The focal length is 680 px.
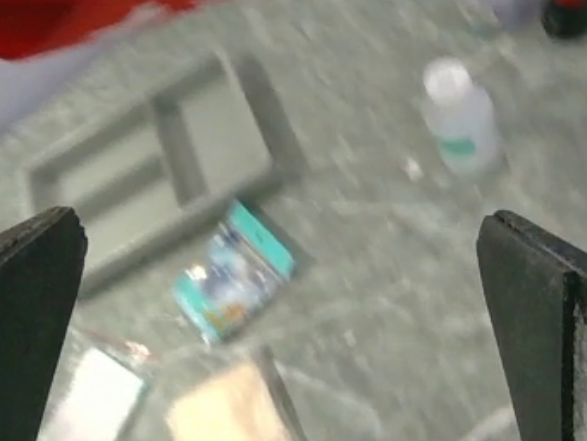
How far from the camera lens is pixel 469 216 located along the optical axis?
49.1 cm

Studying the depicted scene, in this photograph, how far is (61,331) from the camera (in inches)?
5.45

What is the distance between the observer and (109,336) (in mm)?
586

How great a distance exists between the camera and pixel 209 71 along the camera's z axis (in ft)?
2.034

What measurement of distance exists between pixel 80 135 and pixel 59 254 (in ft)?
1.779

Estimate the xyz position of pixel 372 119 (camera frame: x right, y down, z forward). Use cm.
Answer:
(6.5, -8.3, 55.1)

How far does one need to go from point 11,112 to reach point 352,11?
40.4 cm

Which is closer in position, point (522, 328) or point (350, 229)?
point (522, 328)

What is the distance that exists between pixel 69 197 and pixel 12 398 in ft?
1.882

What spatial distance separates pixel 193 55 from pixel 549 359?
59.4cm

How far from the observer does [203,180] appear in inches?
23.66

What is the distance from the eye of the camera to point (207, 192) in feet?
1.952

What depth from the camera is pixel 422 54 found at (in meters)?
0.551

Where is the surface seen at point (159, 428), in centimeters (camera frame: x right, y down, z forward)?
(-10.2, 15.7, 53.8)

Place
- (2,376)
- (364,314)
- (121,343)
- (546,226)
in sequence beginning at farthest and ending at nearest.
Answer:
(121,343), (364,314), (546,226), (2,376)

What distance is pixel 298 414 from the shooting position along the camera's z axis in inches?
19.52

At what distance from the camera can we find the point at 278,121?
0.589m

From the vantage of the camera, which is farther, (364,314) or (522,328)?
(364,314)

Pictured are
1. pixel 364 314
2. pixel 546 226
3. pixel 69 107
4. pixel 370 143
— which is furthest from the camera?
pixel 69 107

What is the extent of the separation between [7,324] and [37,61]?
26.17 inches

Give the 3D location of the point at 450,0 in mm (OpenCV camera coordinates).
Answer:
(134, -187, 558)

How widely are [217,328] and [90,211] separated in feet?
0.602

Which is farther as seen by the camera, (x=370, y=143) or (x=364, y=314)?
(x=370, y=143)
